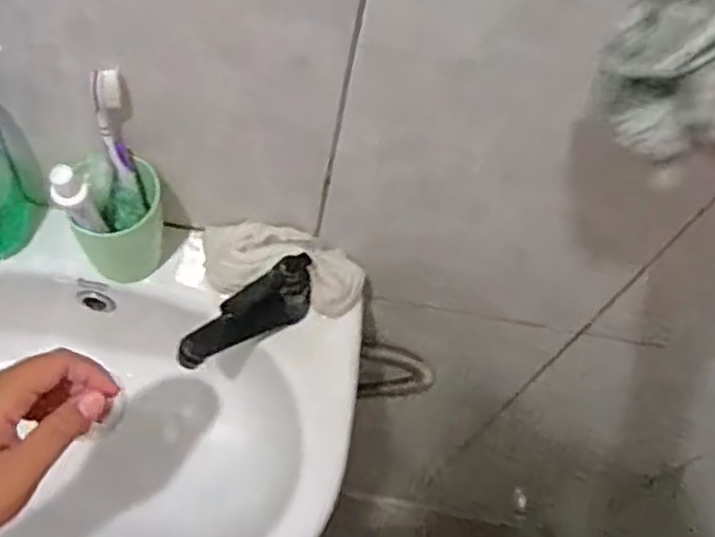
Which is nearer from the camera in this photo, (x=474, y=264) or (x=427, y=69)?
(x=427, y=69)

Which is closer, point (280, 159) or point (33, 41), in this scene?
point (33, 41)

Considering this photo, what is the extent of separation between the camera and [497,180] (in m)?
0.52

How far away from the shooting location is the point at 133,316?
0.67 metres

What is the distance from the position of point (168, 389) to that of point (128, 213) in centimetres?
23.4

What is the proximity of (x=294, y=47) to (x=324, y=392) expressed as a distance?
271mm

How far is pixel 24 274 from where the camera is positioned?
0.60 m

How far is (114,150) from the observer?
1.667 feet

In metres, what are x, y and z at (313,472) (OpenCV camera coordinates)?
(-0.033, 0.144, 0.548)

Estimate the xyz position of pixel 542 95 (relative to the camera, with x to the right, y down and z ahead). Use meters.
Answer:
(0.104, -0.099, 0.428)

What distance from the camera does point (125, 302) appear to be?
65.6cm

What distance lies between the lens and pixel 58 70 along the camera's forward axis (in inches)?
18.38

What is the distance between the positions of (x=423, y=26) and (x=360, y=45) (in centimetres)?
3.8

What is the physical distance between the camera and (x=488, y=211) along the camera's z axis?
0.56 metres

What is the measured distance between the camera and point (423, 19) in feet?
1.29

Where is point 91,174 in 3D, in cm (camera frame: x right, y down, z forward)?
(-18.8, -6.6, 50.3)

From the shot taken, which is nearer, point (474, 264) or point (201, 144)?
point (201, 144)

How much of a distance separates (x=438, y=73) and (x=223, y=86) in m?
0.14

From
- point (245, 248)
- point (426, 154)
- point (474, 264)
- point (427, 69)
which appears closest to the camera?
point (427, 69)

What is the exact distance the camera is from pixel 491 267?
2.115ft

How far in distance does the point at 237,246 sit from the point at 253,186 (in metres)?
0.05

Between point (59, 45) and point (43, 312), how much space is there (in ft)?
0.86

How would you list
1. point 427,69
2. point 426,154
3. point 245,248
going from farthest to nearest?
1. point 245,248
2. point 426,154
3. point 427,69
